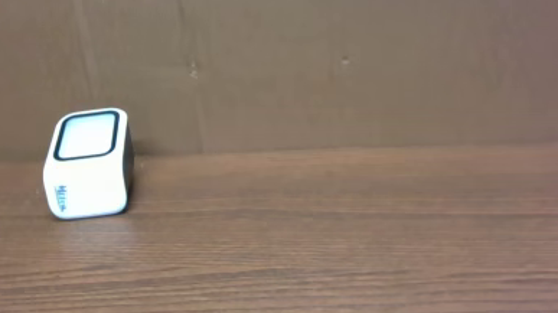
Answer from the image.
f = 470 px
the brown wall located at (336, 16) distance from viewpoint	566 millimeters
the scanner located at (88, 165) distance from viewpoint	488 millimeters
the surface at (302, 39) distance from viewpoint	579 millimeters
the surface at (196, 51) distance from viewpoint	594 millimeters
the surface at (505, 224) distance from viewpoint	451 millimeters
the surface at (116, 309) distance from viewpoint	366 millimeters
